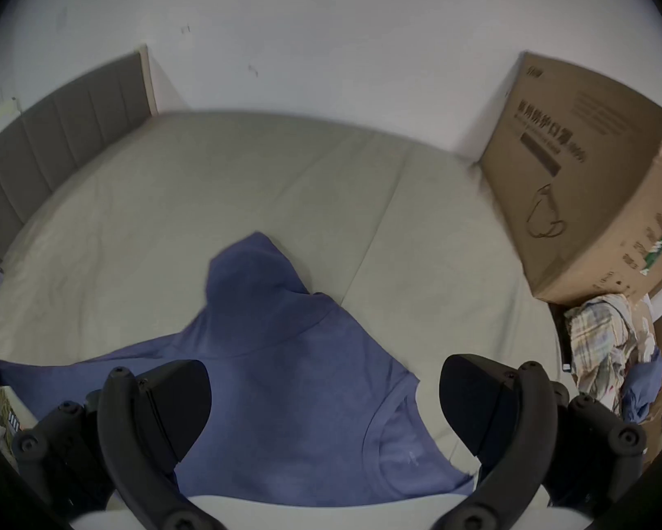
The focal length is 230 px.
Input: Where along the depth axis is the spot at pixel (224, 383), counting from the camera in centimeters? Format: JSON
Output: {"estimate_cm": 23.7}
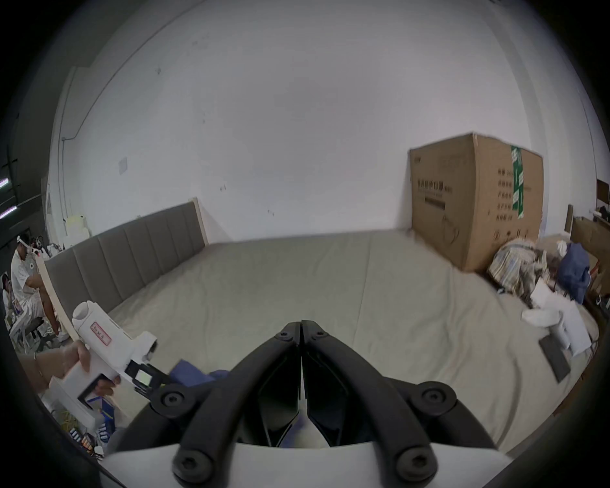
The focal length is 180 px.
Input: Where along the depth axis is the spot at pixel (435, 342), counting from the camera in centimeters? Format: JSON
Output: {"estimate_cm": 30.6}
